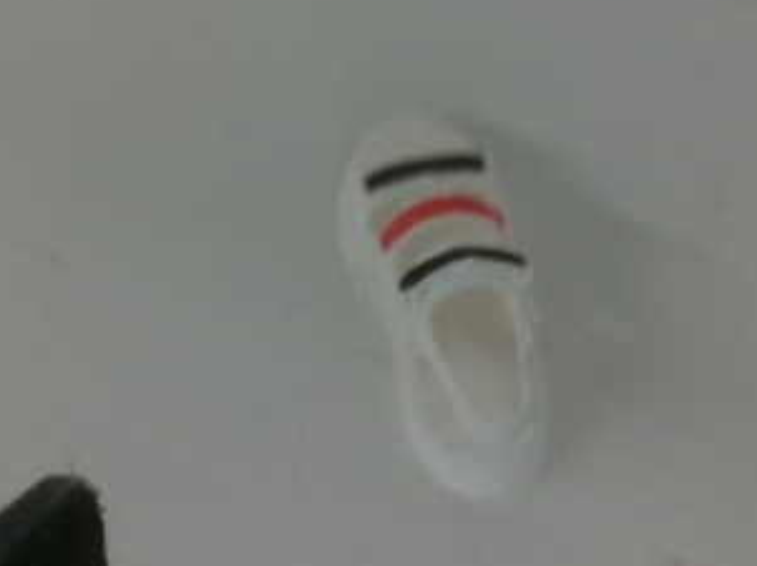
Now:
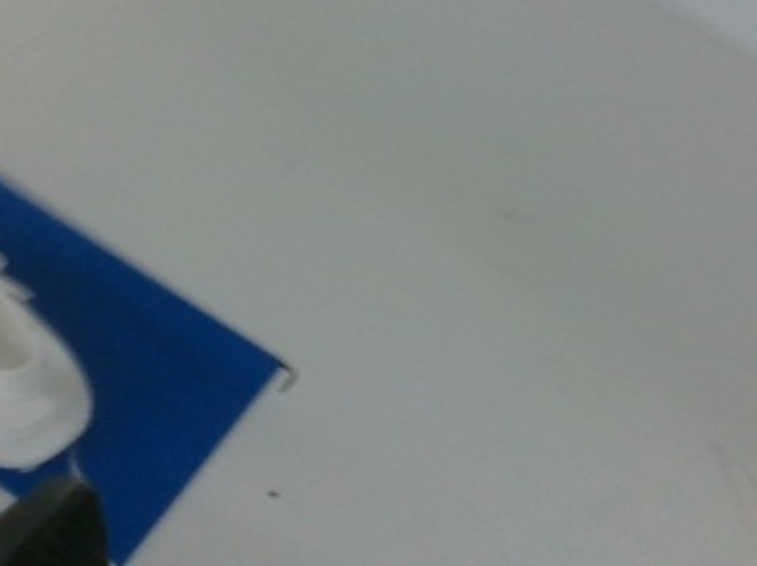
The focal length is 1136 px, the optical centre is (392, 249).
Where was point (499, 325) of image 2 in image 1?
[352, 455]
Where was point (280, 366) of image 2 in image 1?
out of view
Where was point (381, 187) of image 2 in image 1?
[177, 273]
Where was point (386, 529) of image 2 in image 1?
out of view
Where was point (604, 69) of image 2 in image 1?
[473, 16]
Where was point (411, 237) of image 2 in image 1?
[224, 343]
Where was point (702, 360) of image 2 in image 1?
[629, 452]
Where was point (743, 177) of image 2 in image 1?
[673, 151]
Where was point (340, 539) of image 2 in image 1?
out of view
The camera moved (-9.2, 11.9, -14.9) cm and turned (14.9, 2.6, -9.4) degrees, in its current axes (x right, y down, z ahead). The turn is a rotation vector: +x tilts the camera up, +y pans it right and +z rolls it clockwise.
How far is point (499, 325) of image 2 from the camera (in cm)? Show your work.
Same point in image 1: (352, 455)
Lens distortion: small
Corrected for the turn = (352, 455) rotated by (-14.9, -2.6, 9.4) degrees = (233, 768)
Parallax in y = 768 - 325 = 443 px
Pixels from centre = 768 - 249 = 519 px
Depth = (focal length * move down - pixels from centre * move ahead) / parallax = (1136 * 11.9 - 519 * (-14.9)) / 443 = (13518.4 - (-7733.1)) / 443 = 21251.5 / 443 = 48.0 cm
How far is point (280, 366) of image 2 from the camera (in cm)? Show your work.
Same point in image 1: out of view, so can't triangulate
Depth by eye: about 45.6 cm
